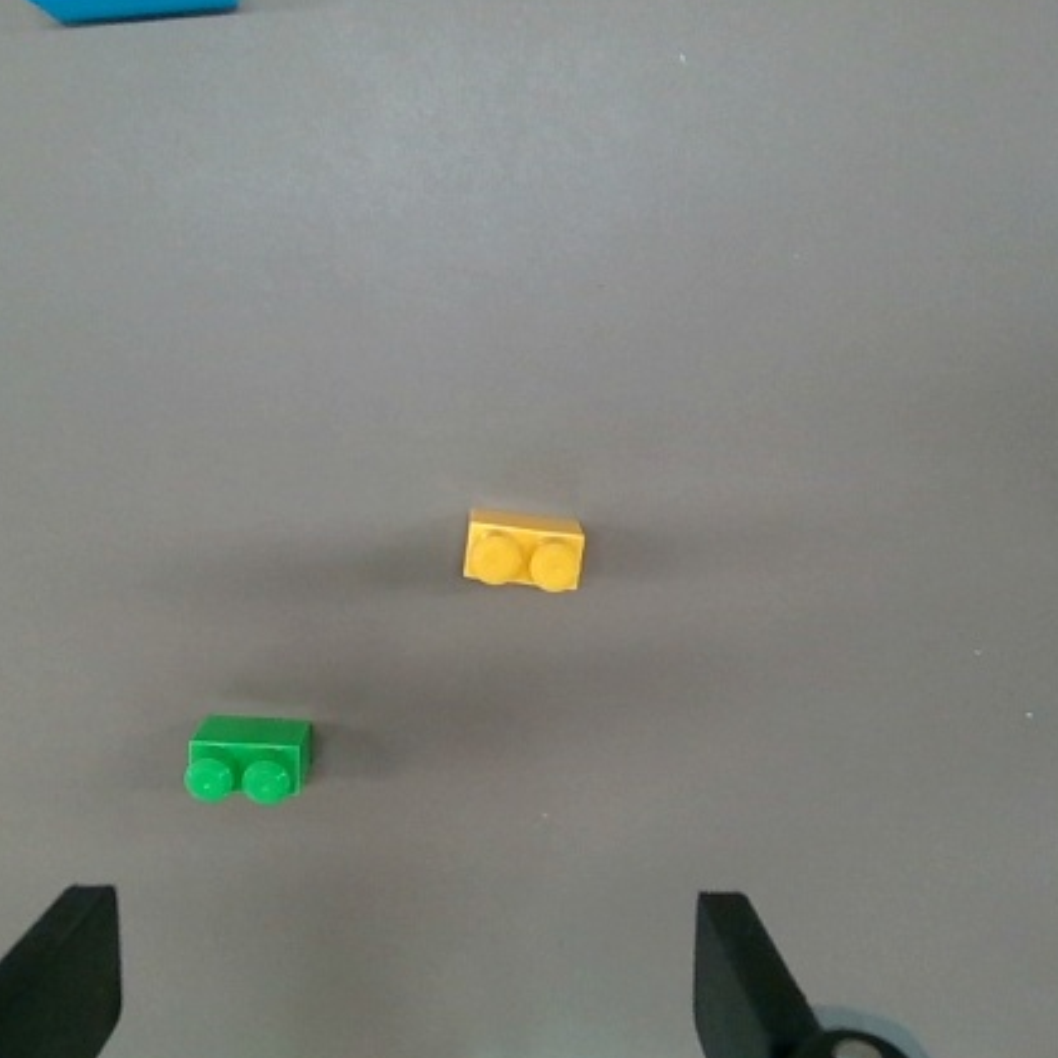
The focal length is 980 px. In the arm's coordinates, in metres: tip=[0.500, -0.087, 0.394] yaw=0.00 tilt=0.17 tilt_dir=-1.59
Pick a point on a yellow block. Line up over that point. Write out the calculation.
Yellow block: pixel (525, 550)
Where the gripper would land: (456, 471)
Error right in the image ≈ 0.036 m
Error up in the image ≈ -0.036 m
Image right, in the arm's axes = (cos(yaw), sin(yaw)) = (cos(0.00), sin(0.00)) = (1.000, 0.000)
Image up, in the arm's axes = (-sin(yaw), cos(yaw)) = (0.000, 1.000)
Move = error right · image right + error up · image up = 0.036 · (1.000, 0.000) + (-0.036) · (0.000, 1.000) = (0.036, -0.036) m
New position = tip + move = (0.500, -0.087) + (0.036, -0.036) = (0.536, -0.123) m
Distance to move = √(0.036² + (-0.036)²) = 0.051 m
Lined up to begin with (within 0.02 m)? 0.051 ≥ 0.02, so no
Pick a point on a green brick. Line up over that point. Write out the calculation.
Green brick: pixel (255, 756)
Where the gripper would land: (456, 471)
Error right in the image ≈ -0.116 m
Error up in the image ≈ -0.152 m
Image right, in the arm's axes = (cos(yaw), sin(yaw)) = (cos(0.00), sin(0.00)) = (1.000, 0.000)
Image up, in the arm's axes = (-sin(yaw), cos(yaw)) = (0.000, 1.000)
Move = error right · image right + error up · image up = -0.116 · (1.000, 0.000) + (-0.152) · (0.000, 1.000) = (-0.116, -0.152) m
New position = tip + move = (0.500, -0.087) + (-0.116, -0.152) = (0.384, -0.239) m
Distance to move = √((-0.116)² + (-0.152)²) = 0.191 m
Lined up to begin with (within 0.02 m)? 0.191 ≥ 0.02, so no
